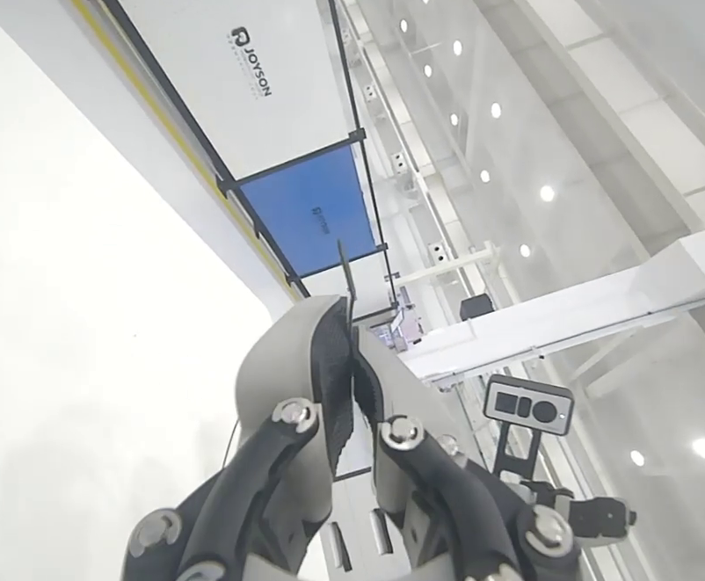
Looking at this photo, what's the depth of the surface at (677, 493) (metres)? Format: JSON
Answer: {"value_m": 3.483}
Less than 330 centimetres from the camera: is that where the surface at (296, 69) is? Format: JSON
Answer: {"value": true}
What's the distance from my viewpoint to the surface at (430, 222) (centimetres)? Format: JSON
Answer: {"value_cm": 565.2}
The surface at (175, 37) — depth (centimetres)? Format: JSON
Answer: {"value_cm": 190.6}
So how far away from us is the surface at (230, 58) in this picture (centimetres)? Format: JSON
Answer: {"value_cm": 204.3}
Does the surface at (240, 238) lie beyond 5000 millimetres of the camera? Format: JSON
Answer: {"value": false}
